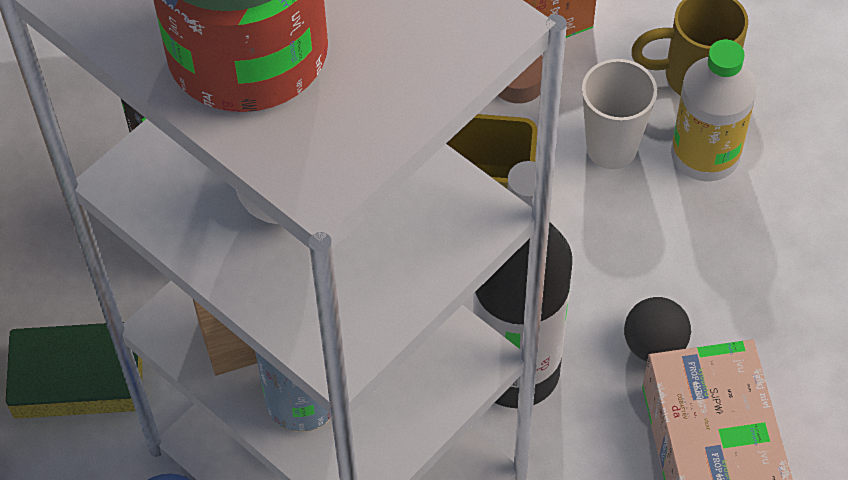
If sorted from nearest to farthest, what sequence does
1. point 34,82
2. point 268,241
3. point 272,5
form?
point 272,5
point 34,82
point 268,241

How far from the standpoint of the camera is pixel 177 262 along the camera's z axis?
3.806 feet

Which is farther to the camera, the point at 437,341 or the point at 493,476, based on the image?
the point at 493,476

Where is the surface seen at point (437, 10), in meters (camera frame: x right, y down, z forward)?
(0.007, -0.126, 1.010)

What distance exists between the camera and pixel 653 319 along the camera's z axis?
1.541 metres

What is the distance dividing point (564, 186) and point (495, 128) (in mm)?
92

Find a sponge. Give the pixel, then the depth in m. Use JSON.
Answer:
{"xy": [65, 372], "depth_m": 1.550}

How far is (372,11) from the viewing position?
1.010 meters

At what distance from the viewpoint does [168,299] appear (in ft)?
4.507

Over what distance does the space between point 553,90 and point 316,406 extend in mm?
344

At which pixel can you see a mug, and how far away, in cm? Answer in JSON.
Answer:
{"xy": [696, 27], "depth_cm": 172.7}

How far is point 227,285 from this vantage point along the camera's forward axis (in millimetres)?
1151

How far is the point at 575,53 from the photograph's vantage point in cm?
175.2

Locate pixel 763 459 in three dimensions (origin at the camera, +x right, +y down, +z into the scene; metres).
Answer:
(0.270, 0.175, 1.467)

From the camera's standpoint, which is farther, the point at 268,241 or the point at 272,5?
the point at 268,241

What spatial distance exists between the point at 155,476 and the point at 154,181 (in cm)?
36.8

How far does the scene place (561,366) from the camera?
1.582 metres

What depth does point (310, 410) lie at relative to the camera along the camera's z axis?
128.6 cm

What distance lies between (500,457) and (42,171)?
1.669 ft
